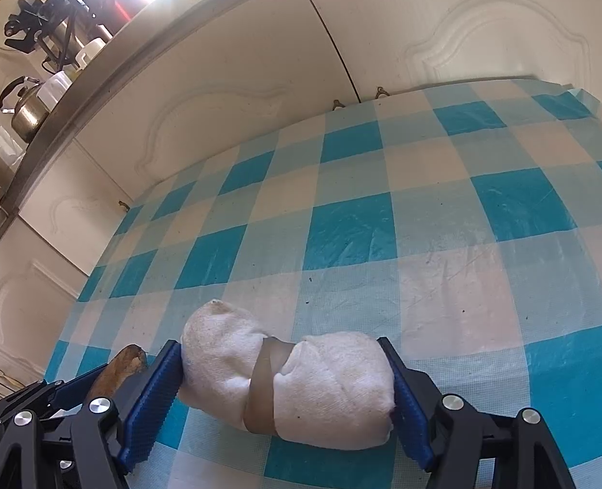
Which one is farther, camera-wise: the spot at pixel <405, 314> or the spot at pixel <135, 228>? Answer in a sentence.
=> Measured from the camera, the farther of the spot at pixel <405, 314> and the spot at pixel <135, 228> is the spot at pixel <135, 228>.
Which one is deeper in the image, the spot at pixel <109, 287> or the spot at pixel <128, 348>? Answer in a sentence.
=> Between the spot at pixel <109, 287> and the spot at pixel <128, 348>, the one that lies farther from the camera is the spot at pixel <109, 287>.
Check which of the spot at pixel <321, 462> and the spot at pixel <107, 219> is farther from the camera. Answer in a sentence.
=> Given the spot at pixel <321, 462> and the spot at pixel <107, 219>, the farther one from the lens is the spot at pixel <107, 219>.
Where along the depth axis is the spot at pixel <332, 256>, counting from the camera in mm? Answer in a sentence.
=> Seen from the camera, the spot at pixel <332, 256> lies at a depth of 172 mm.
Using depth, how far is the spot at pixel <321, 462> from the spot at pixel <107, 219> in mm? Answer in a sentence.
=> The direct distance between the spot at pixel <321, 462> and the spot at pixel <107, 219> works out to 587 mm.
